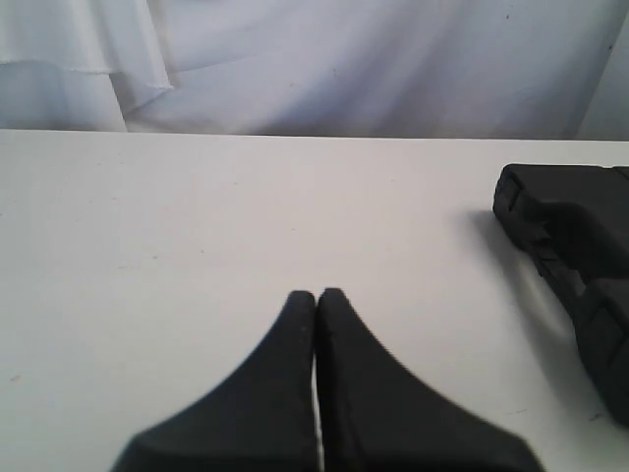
1. Next: the surface at <542, 103> or the case at pixel <575, 246>, which is closer to the camera?
the case at pixel <575, 246>
2. I want to know how far the case at pixel <575, 246> is from the surface at <146, 399>.
14.0 inches
3. For the surface at <146, 399> and the surface at <77, 208>, which is farther from the camera?
the surface at <77, 208>
4. In terms of distance to the camera, which is greater: the surface at <239, 80> or the surface at <199, 248>?
the surface at <239, 80>
5. What's the spatial distance between the surface at <77, 208> and the surface at <538, 151>?
22.6 inches
6. How far away from the viewer does the surface at <538, 151> sit?
25.7 inches
7. How far away does the surface at <201, 382> sit from the point where this was shot?
13.0 inches
8. Let me check the distance from the surface at <199, 248> to the surface at <239, 80>.
17.2 inches
